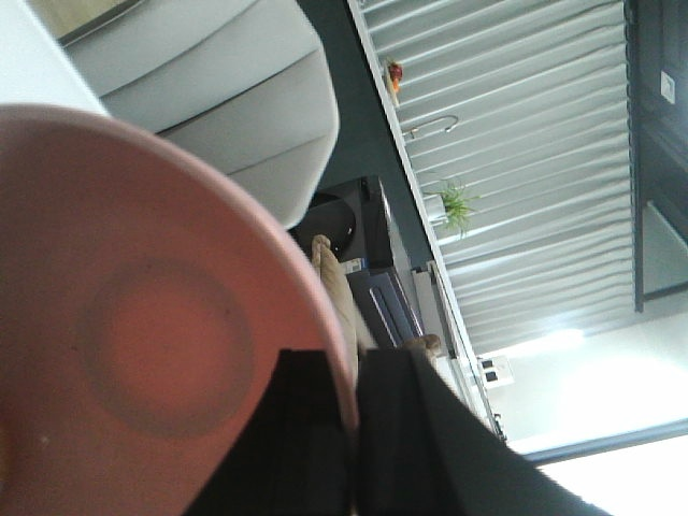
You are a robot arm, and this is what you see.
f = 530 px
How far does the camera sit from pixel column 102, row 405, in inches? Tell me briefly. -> Along the camera's viewing axis, pixel column 102, row 405 is 7.0 inches out.
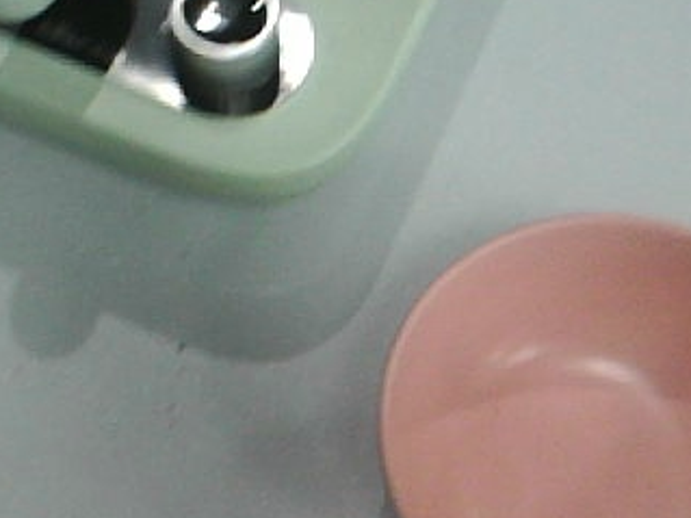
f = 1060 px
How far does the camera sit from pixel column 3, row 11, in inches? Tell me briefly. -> Along the camera's viewing axis, pixel column 3, row 11 is 11.5 inches out.
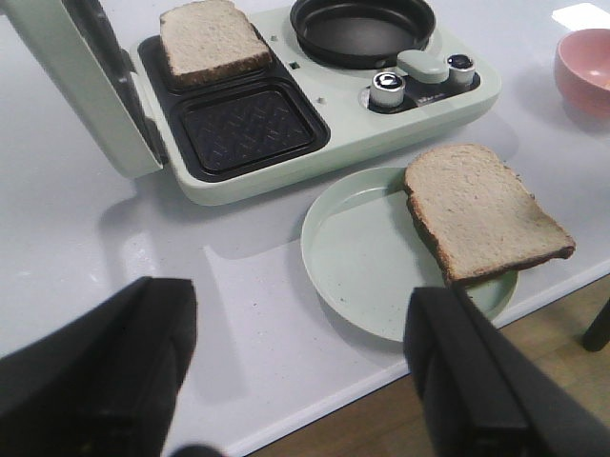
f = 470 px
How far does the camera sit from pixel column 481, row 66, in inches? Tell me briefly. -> Along the camera's viewing axis, pixel column 481, row 66 is 20.3 inches out.
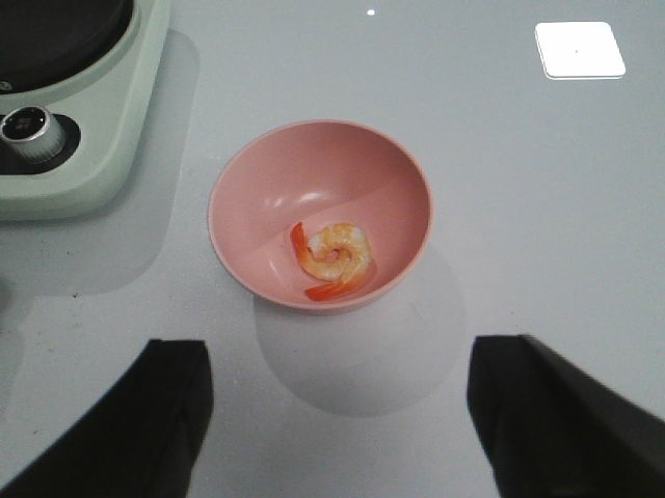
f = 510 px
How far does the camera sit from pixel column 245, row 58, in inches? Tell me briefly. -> Along the camera's viewing axis, pixel column 245, row 58 is 18.2 inches out.
